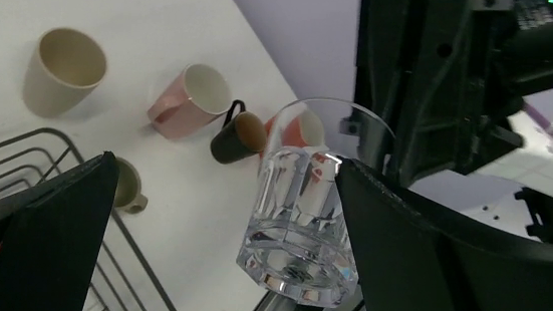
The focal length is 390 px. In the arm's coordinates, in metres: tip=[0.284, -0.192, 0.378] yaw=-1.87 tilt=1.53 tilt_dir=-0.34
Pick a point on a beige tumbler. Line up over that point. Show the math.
Beige tumbler: at (66, 69)
Going straight down, the gripper lands at: (2, 304)
Error right in the picture ≈ -0.025 m, after correcting for the viewing angle (in raw pixels, the point is right of the landing spot)
Error up in the picture ≈ 0.261 m
Picture right, in the arm's axes = (cos(yaw), sin(yaw)) = (cos(-1.87), sin(-1.87)) = (-0.295, -0.956)
Picture up, in the arm's axes = (-sin(yaw), cos(yaw)) = (0.956, -0.295)
Move = error right × picture right + error up × picture up = -0.025 × (-0.295, -0.956) + 0.261 × (0.956, -0.295) = (0.257, -0.053) m
Target = tip + move = (0.284, -0.192) + (0.257, -0.053) = (0.541, -0.245) m
Distance to move = √(0.257² + (-0.053)²) = 0.262 m
Already lined up (within 0.02 m)? 0.262 ≥ 0.02, so no
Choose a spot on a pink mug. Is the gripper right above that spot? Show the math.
Pink mug: at (198, 95)
Going straight down, the gripper lands at: (2, 304)
Error right in the picture ≈ 0.140 m
Error up in the picture ≈ 0.276 m
Picture right, in the arm's axes = (cos(yaw), sin(yaw)) = (cos(-1.87), sin(-1.87)) = (-0.295, -0.956)
Picture up, in the arm's axes = (-sin(yaw), cos(yaw)) = (0.956, -0.295)
Move = error right × picture right + error up × picture up = 0.140 × (-0.295, -0.956) + 0.276 × (0.956, -0.295) = (0.223, -0.215) m
Target = tip + move = (0.284, -0.192) + (0.223, -0.215) = (0.507, -0.407) m
Distance to move = √(0.223² + (-0.215)²) = 0.310 m
Lined up (within 0.02 m)? 0.310 ≥ 0.02, so no
